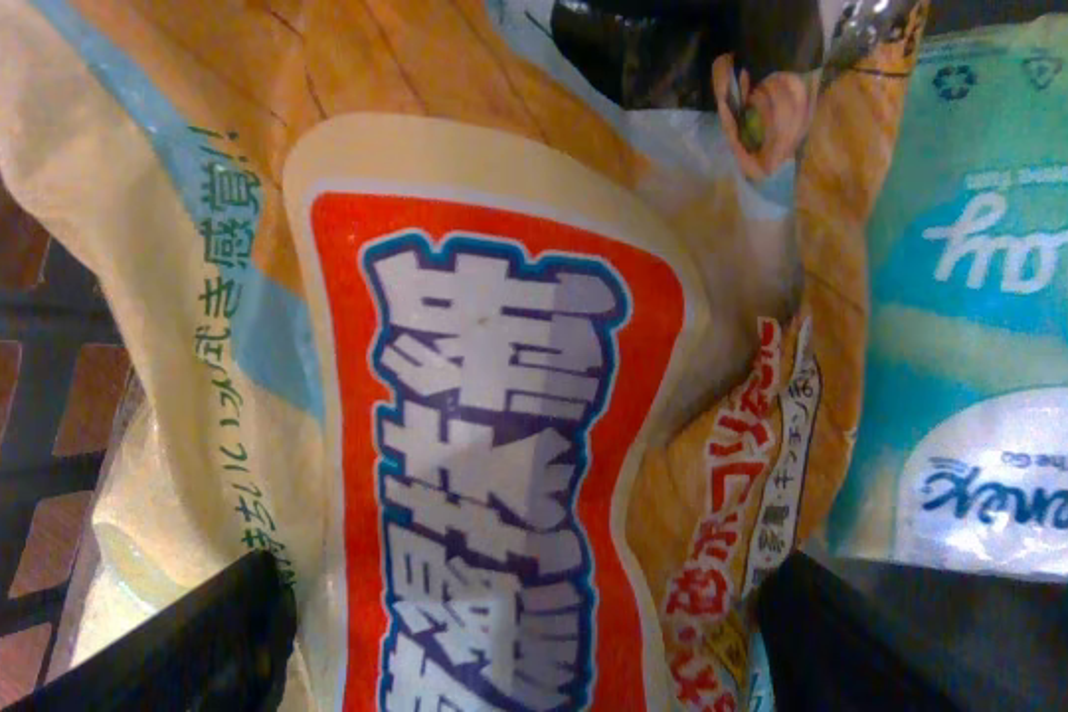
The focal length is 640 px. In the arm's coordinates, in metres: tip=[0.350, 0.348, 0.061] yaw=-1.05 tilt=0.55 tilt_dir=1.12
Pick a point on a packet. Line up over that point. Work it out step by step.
Packet: pixel (1001, 485)
Where the gripper would land: (520, 584)
Offset right in the image ≈ 0.065 m
Offset up in the image ≈ 0.016 m
Image right, in the arm's axes = (cos(yaw), sin(yaw)) = (cos(-1.05), sin(-1.05)) = (0.498, -0.867)
Image up, in the arm's axes = (-sin(yaw), cos(yaw)) = (0.867, 0.498)
Move = offset right · image right + offset up · image up = 0.065 · (0.498, -0.867) + 0.016 · (0.867, 0.498) = (0.046, -0.048) m
Target = tip + move = (0.350, 0.348) + (0.046, -0.048) = (0.396, 0.300) m
Length of the move = √(0.046² + (-0.048)²) = 0.066 m
Already lined up (within 0.02 m)? 0.066 ≥ 0.02, so no
